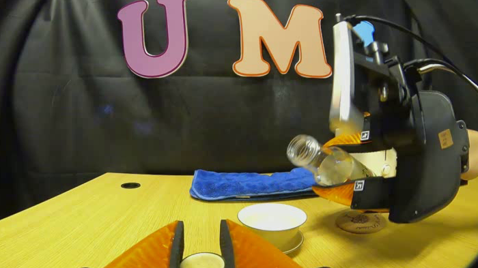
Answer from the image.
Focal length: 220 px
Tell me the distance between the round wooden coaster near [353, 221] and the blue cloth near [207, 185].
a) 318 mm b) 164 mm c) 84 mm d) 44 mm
a
